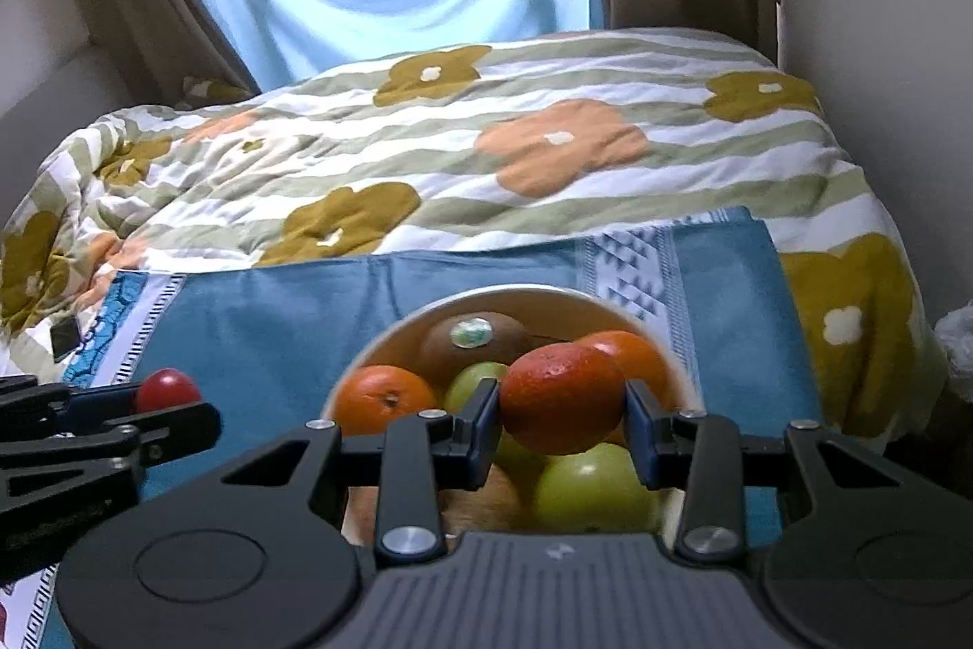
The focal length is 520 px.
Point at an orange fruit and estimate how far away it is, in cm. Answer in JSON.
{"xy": [560, 398], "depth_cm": 11.8}
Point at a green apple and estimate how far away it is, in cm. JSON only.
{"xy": [591, 491], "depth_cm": 19.2}
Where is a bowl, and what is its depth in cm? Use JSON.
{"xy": [552, 314], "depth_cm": 30.4}
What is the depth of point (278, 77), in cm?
149.5
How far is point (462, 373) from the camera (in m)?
0.250
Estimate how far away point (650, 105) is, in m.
0.899
